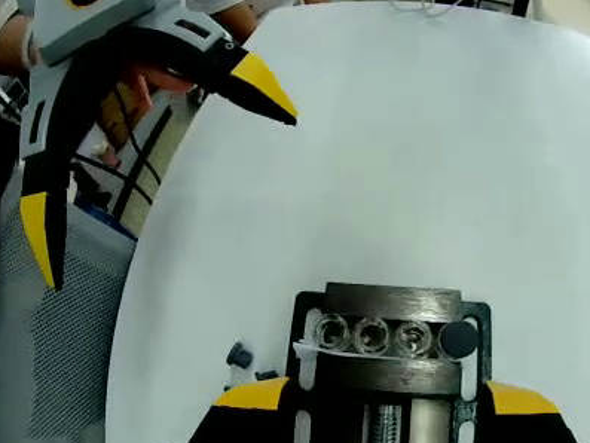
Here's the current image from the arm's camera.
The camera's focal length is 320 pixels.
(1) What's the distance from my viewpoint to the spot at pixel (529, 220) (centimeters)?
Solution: 19.9 cm or so.
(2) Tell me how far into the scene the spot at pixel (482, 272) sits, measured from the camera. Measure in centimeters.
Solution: 19.4 cm or so.
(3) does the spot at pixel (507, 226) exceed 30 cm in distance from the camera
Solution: No.
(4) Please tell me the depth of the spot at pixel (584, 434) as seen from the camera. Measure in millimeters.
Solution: Depth: 108 mm.
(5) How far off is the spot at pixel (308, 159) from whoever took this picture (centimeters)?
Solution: It's roughly 28.5 cm from the lens.
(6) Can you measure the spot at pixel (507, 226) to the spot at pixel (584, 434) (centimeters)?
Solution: approx 17.9 cm
